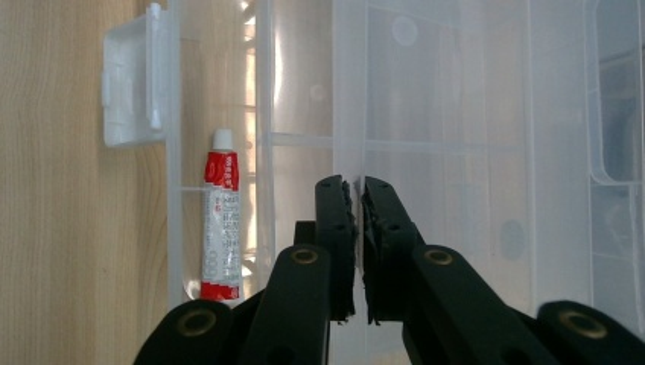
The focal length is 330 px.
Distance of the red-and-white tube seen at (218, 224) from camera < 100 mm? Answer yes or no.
no
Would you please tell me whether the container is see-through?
Yes, the container is made of clear plastic.
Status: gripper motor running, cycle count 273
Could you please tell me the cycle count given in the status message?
273 cycles
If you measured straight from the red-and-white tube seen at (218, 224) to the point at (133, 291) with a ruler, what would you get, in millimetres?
75 mm
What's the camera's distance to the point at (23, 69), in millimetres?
213 mm
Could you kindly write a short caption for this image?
A black gripper hovers above a clear divided container holding a small tube.
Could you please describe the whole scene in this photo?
A black two-fingered gripper reaches over a clear plastic container with several compartments, resting on a light wood-grain surface. A red and white tube with a white cap lies in a compartment on the left. The other compartments in view look empty.
